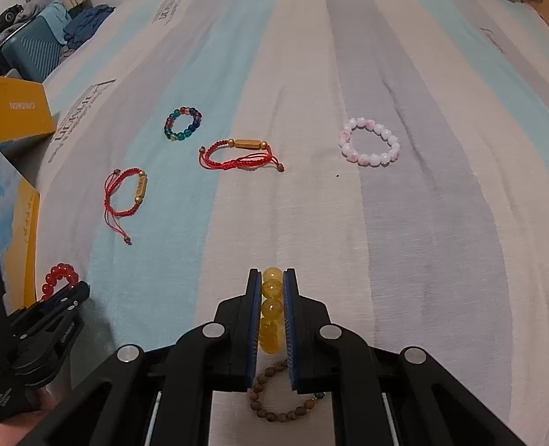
Need the camera-distance difference: the spot at pixel x=388, y=310 minus the spot at pixel x=398, y=411.
=> 0.148 m
In this picture, how far from the camera is the spot at pixel x=163, y=56?
=> 0.492 m
From where this photo was taken, how far away is the spot at pixel x=384, y=63?
=> 0.375 m
From this vantage point, how far off is the spot at pixel x=327, y=187?
=> 0.261 m
is the spot at pixel x=70, y=339 closer than 0.23 m to the camera
Reply YES or NO.
=> YES
